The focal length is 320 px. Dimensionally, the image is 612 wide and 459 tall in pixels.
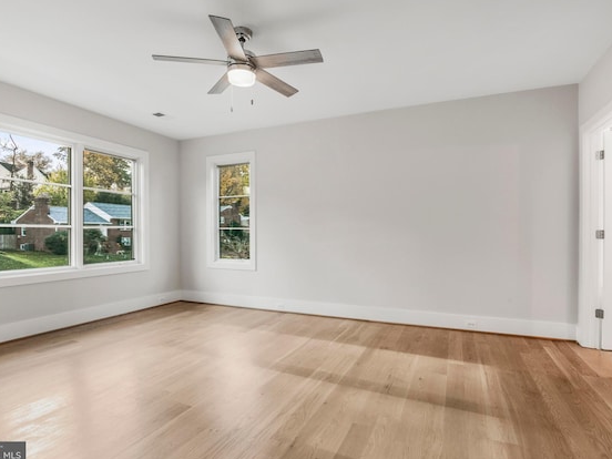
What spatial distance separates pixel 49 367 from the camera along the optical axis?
2.90 m

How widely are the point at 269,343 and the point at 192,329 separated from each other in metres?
1.15

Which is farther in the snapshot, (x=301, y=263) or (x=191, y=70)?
(x=301, y=263)

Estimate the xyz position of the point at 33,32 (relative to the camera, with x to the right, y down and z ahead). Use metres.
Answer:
(-2.27, -1.64, 2.65)

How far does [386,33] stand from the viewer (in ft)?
8.75

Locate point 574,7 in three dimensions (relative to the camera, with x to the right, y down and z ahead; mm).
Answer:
(1962, -1622, 2345)

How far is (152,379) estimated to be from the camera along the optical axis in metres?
2.68

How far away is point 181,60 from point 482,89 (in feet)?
10.9

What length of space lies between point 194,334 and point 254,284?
1.51 m

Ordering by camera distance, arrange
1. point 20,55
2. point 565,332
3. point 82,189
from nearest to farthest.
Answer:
point 20,55
point 565,332
point 82,189

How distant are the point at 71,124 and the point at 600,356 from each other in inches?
262

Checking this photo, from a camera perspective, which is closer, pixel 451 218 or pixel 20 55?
pixel 20 55

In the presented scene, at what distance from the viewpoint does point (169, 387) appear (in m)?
2.54

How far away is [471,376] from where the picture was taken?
9.04ft

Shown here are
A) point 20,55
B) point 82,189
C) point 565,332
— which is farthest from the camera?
point 82,189

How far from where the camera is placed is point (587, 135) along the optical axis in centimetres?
340

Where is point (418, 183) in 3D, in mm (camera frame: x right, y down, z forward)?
(1499, -612, 4260)

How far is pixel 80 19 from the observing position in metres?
2.48

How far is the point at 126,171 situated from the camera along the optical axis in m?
5.12

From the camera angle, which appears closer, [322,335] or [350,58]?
[350,58]

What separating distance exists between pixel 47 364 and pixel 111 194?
2674mm

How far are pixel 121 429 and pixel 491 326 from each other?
3.91 m

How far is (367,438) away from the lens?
191cm
